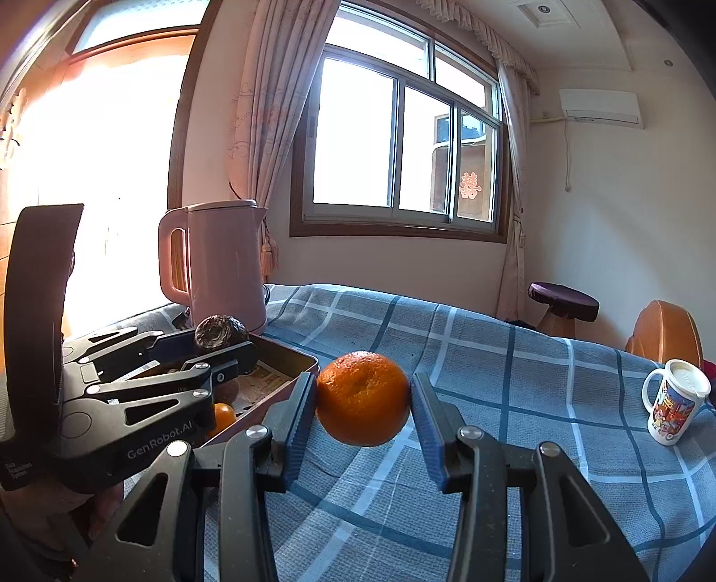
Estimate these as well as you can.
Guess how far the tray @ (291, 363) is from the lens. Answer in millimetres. The tray @ (291, 363) sits about 331 mm away.
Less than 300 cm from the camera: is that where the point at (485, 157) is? Yep
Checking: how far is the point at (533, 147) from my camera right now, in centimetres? Close to 186.7 cm.
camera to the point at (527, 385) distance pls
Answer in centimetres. 32.7 cm.
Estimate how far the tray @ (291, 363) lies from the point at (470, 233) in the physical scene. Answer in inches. Somewhere around 71.8 in.
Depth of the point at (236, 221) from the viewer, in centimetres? Roughly 37.3 cm.
